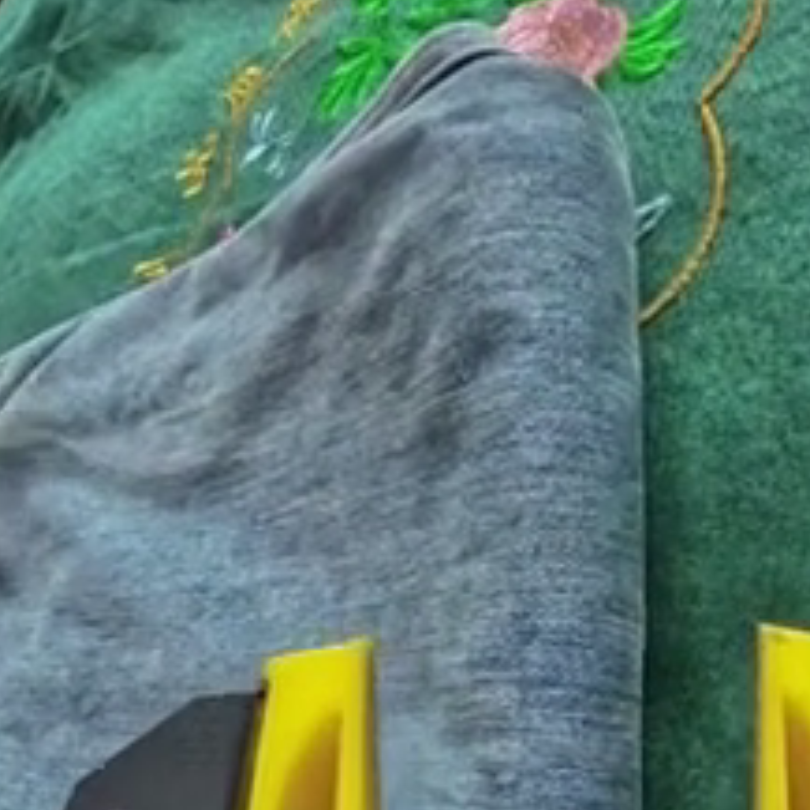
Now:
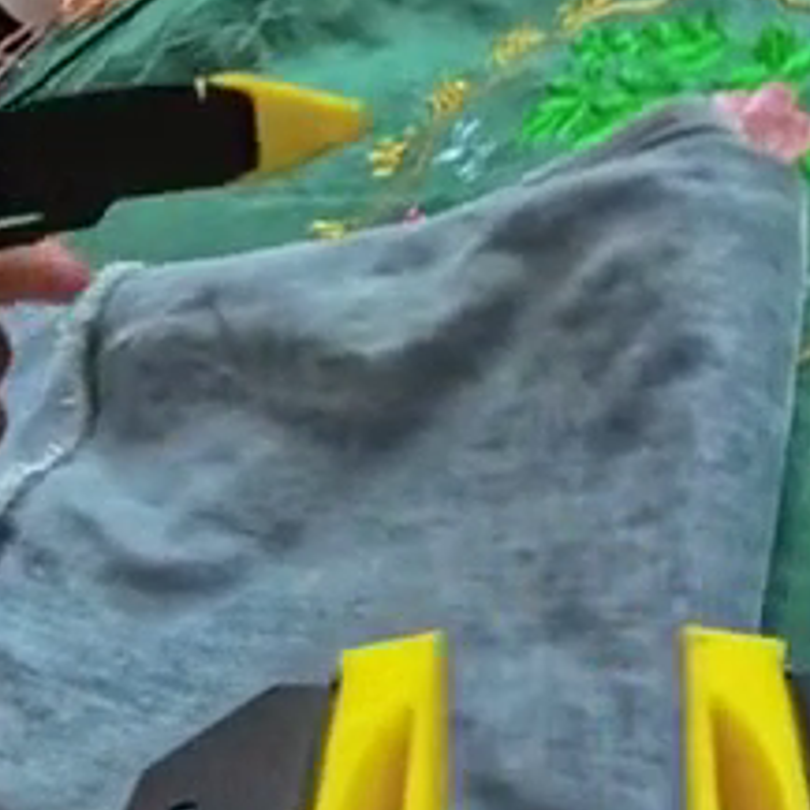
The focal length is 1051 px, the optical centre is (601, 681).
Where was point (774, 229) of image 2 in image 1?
[570, 156]
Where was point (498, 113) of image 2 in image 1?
[293, 94]
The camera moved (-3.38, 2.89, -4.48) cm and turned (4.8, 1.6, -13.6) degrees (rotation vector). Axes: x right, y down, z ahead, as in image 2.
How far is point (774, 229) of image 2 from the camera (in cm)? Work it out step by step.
Match in image 1: (570, 156)
Lens distortion: too large to triangulate
Depth by eye ≈ 28.4 cm
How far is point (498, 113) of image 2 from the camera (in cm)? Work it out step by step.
Match in image 1: (293, 94)
Lens distortion: too large to triangulate
Depth by eye ≈ 44.9 cm
